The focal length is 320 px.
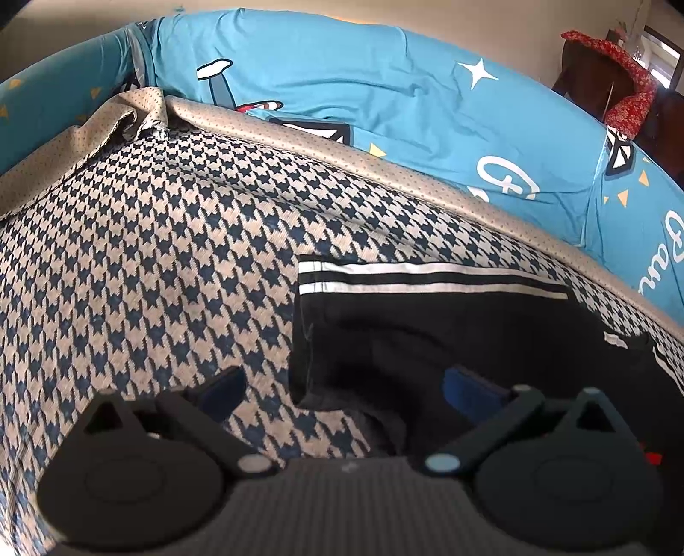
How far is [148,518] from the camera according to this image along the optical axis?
3.7cm

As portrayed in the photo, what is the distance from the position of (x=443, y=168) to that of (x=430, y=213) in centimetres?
6.6

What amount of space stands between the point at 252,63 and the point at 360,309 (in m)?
0.356

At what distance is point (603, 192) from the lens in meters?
0.286

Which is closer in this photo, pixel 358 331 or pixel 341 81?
pixel 358 331

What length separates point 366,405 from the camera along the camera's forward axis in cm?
17.6

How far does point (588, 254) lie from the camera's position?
1.078 ft

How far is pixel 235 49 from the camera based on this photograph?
1.033ft

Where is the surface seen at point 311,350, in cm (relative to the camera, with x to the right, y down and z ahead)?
(-2.3, 3.5, 19.6)

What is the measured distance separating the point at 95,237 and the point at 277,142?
0.227 metres

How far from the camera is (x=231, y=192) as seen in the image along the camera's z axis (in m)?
0.272

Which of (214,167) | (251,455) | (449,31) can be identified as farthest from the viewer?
(449,31)

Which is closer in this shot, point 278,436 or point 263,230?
point 278,436

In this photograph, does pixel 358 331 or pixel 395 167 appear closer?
pixel 358 331

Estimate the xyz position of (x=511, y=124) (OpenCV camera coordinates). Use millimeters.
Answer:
(186, -194, 290)

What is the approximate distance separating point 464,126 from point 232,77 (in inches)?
12.26

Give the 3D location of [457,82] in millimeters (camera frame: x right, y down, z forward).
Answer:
(123, -239, 285)

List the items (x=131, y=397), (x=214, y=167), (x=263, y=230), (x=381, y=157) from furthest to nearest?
(x=381, y=157) > (x=214, y=167) > (x=263, y=230) > (x=131, y=397)

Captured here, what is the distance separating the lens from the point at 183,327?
20.6 cm

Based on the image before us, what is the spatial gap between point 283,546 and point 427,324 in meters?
0.206

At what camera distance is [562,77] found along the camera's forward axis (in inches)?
35.47

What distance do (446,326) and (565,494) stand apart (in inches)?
7.63

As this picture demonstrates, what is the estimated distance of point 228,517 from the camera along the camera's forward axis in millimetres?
42
